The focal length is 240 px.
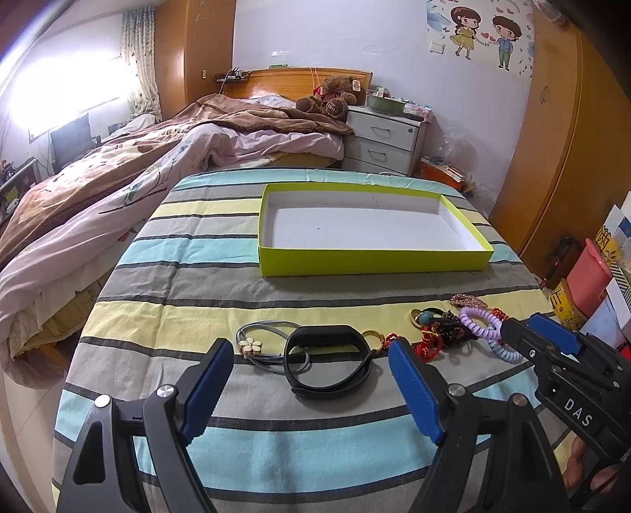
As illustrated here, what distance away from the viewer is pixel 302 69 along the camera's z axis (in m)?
1.346

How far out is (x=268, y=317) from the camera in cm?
19.9

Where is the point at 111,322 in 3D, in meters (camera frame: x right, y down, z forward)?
(-0.189, 0.044, 0.166)

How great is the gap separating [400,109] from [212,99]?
1.596 metres

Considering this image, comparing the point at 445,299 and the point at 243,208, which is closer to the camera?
the point at 445,299

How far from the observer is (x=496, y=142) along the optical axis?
1.043 metres

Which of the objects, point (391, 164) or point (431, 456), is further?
point (391, 164)

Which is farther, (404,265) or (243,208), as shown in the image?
(243,208)

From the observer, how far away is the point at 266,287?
0.221 metres

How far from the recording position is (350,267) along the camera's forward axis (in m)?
0.231

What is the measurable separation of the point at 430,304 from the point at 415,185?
31.3 cm

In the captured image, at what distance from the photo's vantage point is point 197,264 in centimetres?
23.5

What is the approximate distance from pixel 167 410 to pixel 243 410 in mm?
92

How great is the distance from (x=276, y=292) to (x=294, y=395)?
0.096 meters

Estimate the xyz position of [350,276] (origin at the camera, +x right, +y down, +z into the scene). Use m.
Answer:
(0.037, 0.001, 0.240)

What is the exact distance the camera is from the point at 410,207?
13.84 inches

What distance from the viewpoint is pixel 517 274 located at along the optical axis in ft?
0.867

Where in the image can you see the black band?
[329,367]
